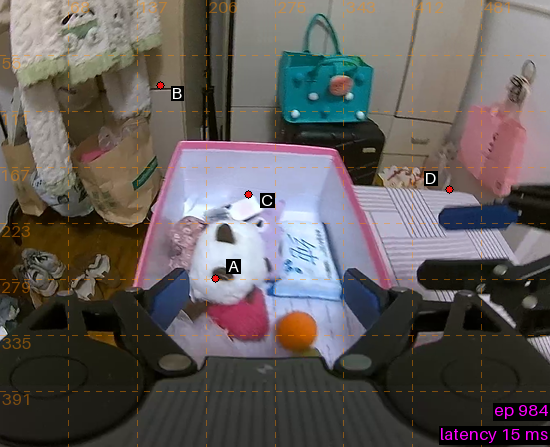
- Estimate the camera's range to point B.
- Roughly 1068 millimetres from the viewpoint.
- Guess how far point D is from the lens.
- The depth is 1266 millimetres.
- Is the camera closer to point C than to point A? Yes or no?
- No
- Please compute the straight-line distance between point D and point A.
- That's roughly 1341 millimetres.
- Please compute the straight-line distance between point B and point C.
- About 915 millimetres apart.
